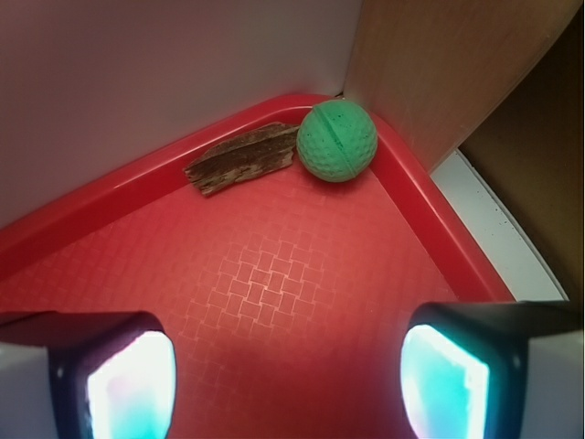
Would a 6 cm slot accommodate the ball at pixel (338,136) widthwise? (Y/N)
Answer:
Y
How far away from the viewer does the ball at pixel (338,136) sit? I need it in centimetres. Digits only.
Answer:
13.8
